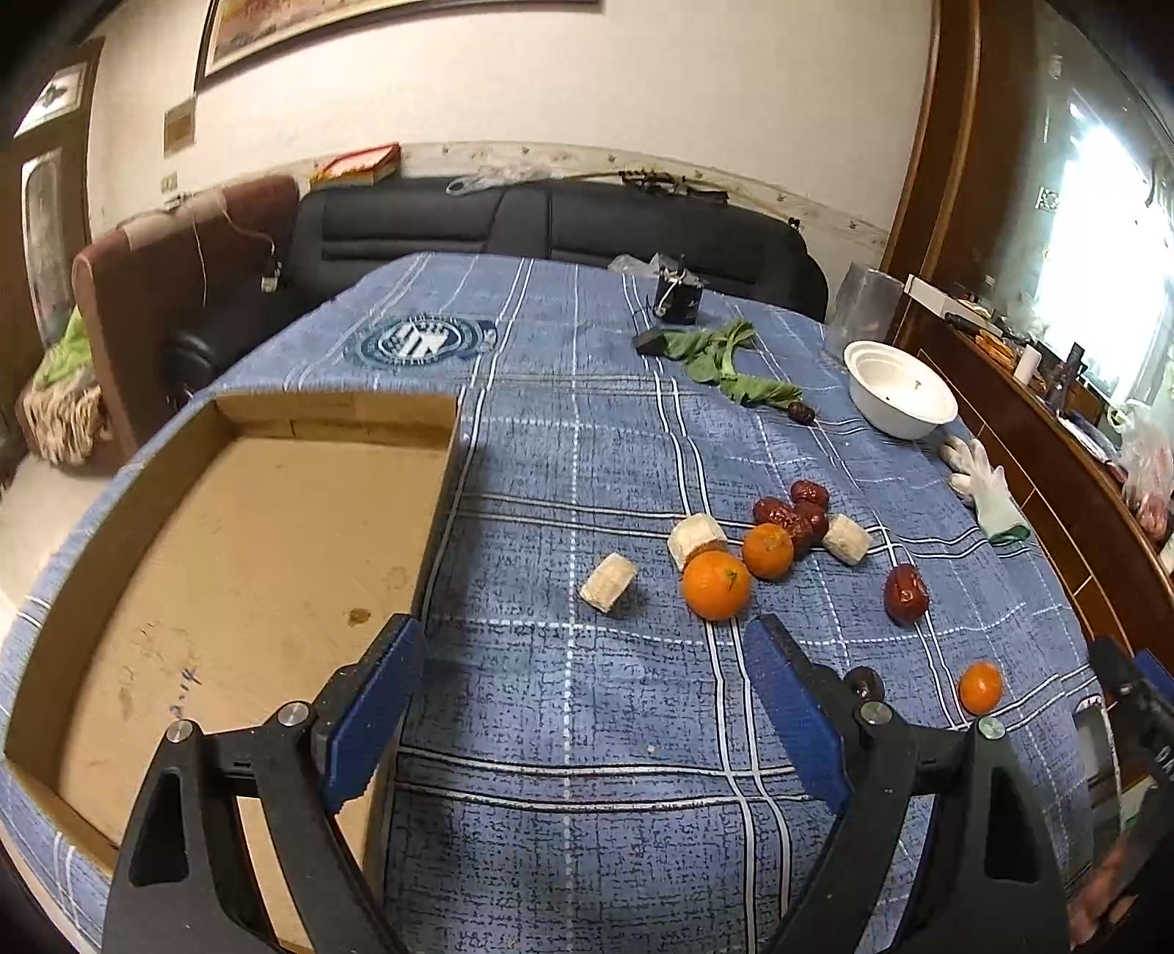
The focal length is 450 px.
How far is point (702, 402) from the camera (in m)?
0.36
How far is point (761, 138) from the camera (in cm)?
107.6
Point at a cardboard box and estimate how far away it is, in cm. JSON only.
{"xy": [263, 548], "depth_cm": 20.1}
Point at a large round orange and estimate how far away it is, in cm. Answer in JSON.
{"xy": [715, 584], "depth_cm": 20.7}
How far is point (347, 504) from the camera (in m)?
0.24
